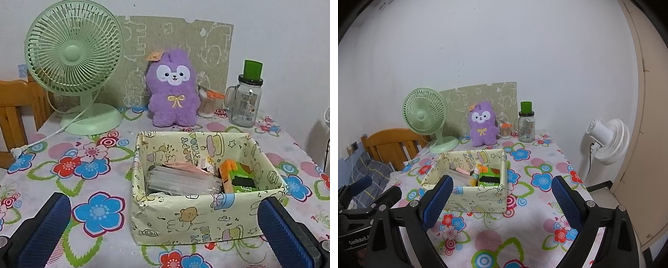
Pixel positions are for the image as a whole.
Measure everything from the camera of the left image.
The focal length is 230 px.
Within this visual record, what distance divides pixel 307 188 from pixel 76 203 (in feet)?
1.453

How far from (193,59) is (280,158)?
380 millimetres

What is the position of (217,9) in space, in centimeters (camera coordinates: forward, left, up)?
(58.3, -15.5, 37.0)

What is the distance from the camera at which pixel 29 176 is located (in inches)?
14.85

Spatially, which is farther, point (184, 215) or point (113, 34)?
point (113, 34)

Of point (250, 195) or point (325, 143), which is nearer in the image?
point (250, 195)

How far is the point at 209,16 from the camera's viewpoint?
594 millimetres

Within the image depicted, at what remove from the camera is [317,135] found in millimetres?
839

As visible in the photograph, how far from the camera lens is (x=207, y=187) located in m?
0.292

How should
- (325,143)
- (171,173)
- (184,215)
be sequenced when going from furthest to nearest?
(325,143) → (171,173) → (184,215)

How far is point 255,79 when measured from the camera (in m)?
0.561

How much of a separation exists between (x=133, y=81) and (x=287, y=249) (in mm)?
648

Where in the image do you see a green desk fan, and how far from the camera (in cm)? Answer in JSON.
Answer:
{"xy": [76, 65], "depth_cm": 41.4}

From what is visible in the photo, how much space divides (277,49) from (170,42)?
36.3cm

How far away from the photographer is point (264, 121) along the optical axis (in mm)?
662

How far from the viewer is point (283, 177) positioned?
1.384 ft

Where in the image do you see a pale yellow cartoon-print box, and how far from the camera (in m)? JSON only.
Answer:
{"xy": [206, 206], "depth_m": 0.237}

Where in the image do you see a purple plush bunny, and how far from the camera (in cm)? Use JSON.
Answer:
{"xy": [172, 93], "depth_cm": 57.2}

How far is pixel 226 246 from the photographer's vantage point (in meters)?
0.282

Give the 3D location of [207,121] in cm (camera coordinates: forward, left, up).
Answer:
(63.6, -12.2, 3.6)

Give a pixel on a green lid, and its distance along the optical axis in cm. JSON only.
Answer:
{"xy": [252, 70], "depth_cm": 55.3}
